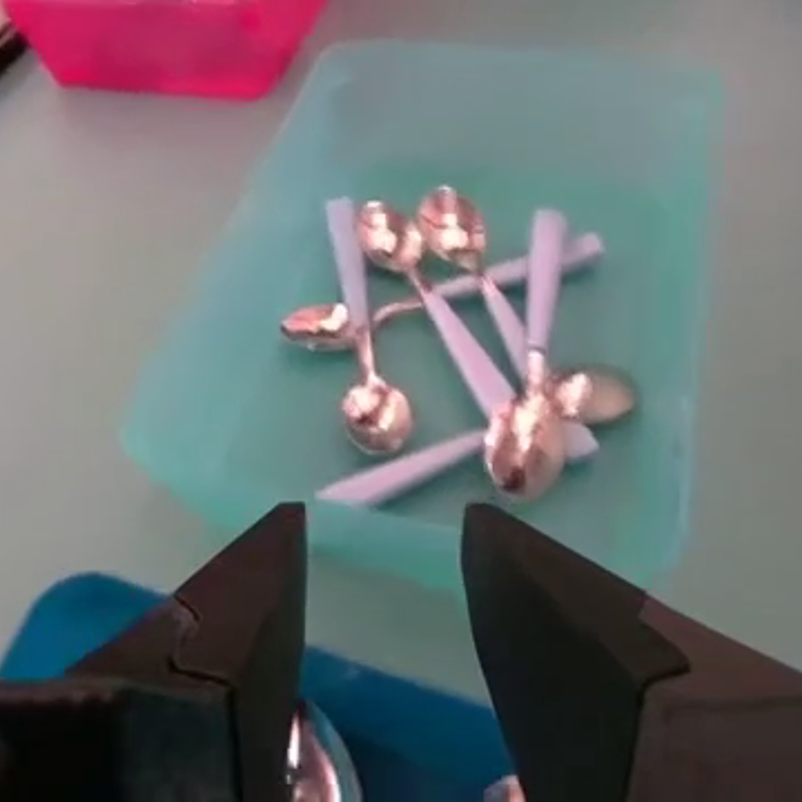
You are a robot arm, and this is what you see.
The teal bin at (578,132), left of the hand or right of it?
It's right for the teal bin at (578,132).
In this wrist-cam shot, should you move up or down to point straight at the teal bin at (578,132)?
Up, toward the teal bin at (578,132).
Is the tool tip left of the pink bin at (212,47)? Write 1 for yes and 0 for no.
0
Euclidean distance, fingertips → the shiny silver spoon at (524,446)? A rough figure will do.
I'd put it at 19 centimetres.
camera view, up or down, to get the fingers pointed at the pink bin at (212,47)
Needs to go up.
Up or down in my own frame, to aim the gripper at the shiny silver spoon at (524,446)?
Go down.
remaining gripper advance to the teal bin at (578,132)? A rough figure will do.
29 centimetres from the fingertips.
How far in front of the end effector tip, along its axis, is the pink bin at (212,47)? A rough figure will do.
The pink bin at (212,47) is 39 centimetres ahead.
